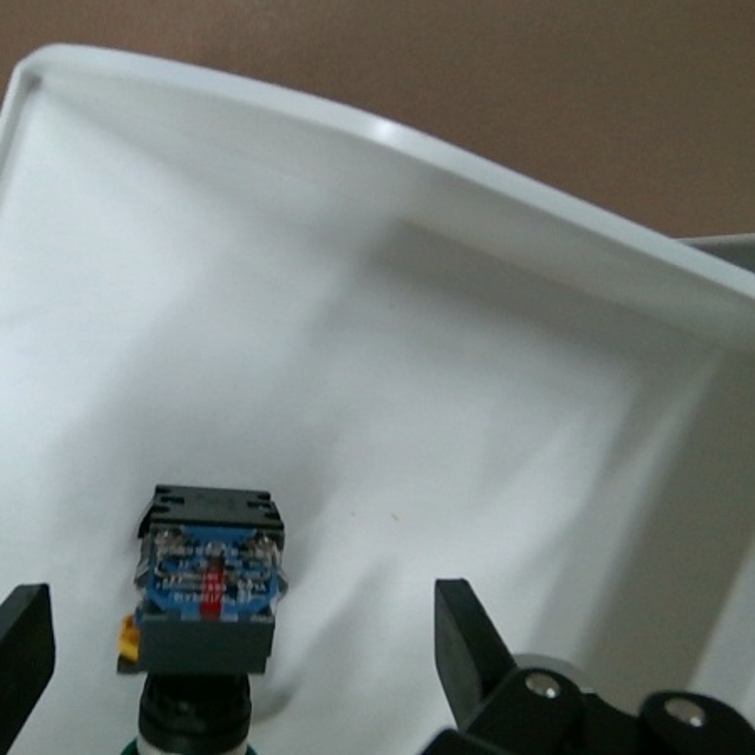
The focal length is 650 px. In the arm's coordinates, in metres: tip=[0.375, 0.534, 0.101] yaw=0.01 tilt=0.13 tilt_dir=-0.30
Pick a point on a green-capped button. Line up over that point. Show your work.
Green-capped button: pixel (210, 579)
Going straight down, the gripper lands at: (243, 591)
Gap right in the image ~ -0.008 m
Gap up in the image ~ 0.004 m
Image right, in the arm's axes = (cos(yaw), sin(yaw)) = (cos(0.01), sin(0.01)) = (1.000, 0.010)
Image up, in the arm's axes = (-sin(yaw), cos(yaw)) = (-0.010, 1.000)
Move = gap right * image right + gap up * image up = -0.008 * (1.000, 0.010) + 0.004 * (-0.010, 1.000) = (-0.008, 0.004) m
Target = tip + move = (0.375, 0.534) + (-0.008, 0.004) = (0.367, 0.538) m
Distance to move = sqrt((-0.008)**2 + 0.004**2) = 0.009 m
Lined up already (within 0.02 m)? 0.009 < 0.02, so yes
